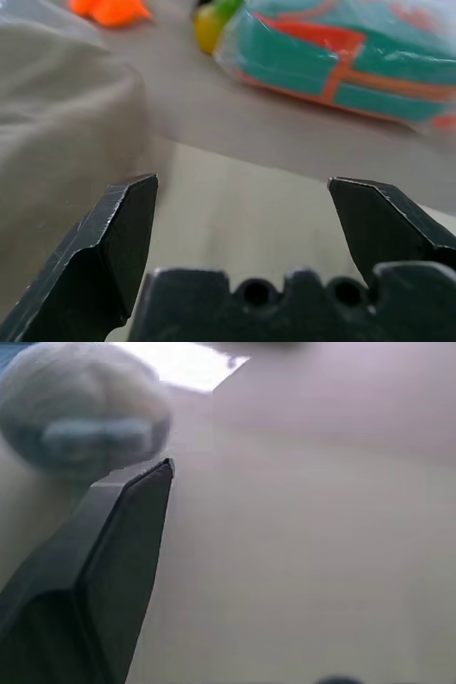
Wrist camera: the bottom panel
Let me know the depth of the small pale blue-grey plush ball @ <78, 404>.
Roughly 19.8 cm.

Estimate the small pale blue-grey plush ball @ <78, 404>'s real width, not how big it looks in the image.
Somewhere near 9.0 cm.

